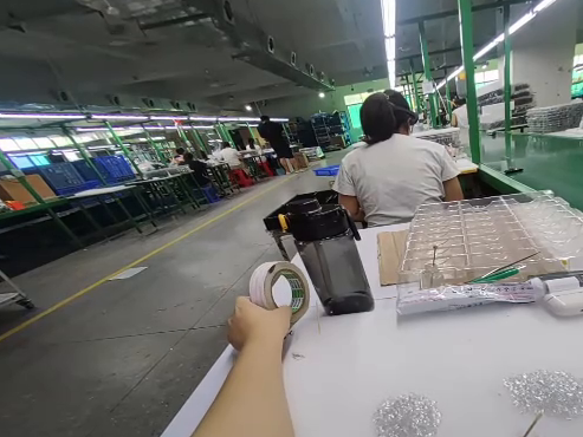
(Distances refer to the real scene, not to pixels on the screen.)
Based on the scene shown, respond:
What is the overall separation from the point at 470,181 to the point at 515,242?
1308 mm

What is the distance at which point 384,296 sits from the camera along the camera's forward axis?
1.719ft

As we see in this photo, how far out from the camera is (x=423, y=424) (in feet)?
0.750

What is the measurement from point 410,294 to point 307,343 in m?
0.143

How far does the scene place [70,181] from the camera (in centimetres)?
723.1

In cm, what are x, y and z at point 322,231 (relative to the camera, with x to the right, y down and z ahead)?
(3.7, 2.0, 47.0)

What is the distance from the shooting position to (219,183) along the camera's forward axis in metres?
8.249

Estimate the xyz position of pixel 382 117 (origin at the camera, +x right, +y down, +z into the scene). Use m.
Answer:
(0.321, -0.448, 1.409)

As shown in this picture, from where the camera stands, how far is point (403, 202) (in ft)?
4.432

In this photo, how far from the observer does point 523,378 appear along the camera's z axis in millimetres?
248

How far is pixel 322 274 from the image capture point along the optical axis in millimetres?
490

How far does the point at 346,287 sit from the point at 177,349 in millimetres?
1853

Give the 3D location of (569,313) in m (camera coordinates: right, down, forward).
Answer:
(0.286, 0.121, 0.319)

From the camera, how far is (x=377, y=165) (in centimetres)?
138.0

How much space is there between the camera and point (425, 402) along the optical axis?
0.253m
